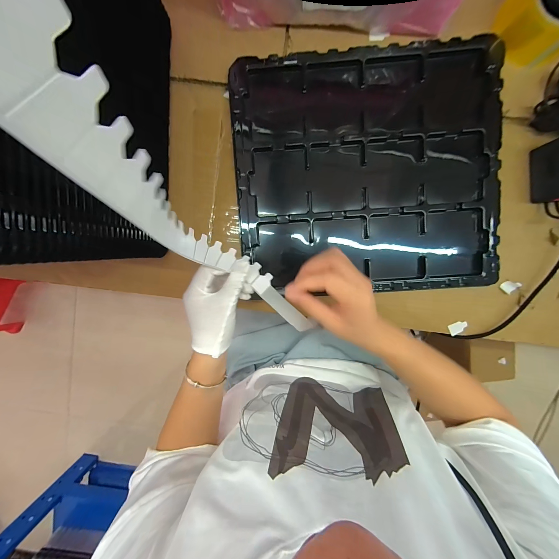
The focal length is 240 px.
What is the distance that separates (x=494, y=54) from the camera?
0.335 meters

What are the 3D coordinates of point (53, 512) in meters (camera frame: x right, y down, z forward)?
(-1.078, 1.111, 1.132)

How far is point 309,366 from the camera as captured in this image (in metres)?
0.419

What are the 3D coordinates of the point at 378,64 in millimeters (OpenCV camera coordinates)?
(143, -311, 343)

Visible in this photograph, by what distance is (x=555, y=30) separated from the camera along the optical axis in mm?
306

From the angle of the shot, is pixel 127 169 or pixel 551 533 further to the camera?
pixel 551 533

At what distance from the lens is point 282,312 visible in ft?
1.034

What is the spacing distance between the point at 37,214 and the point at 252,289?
21.1 cm

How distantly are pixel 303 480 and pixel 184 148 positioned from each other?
1.449 ft

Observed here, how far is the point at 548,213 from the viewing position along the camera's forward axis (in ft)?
1.146

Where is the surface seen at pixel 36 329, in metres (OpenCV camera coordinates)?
(-1.351, 0.279, 1.316)

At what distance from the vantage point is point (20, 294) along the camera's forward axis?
3.804 ft

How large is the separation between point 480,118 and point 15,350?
221.5cm

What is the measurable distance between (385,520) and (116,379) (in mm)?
1720

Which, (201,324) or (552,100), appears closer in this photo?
(201,324)

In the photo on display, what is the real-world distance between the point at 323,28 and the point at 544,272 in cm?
47.7

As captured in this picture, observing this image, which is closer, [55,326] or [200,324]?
[200,324]

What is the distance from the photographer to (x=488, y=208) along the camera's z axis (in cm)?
34.0

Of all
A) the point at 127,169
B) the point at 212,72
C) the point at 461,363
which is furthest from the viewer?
the point at 461,363

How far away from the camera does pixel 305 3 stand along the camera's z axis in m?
0.307

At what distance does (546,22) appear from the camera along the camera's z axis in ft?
1.011

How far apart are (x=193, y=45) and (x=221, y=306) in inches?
15.12

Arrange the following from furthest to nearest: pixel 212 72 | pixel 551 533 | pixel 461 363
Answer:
pixel 461 363 > pixel 212 72 > pixel 551 533
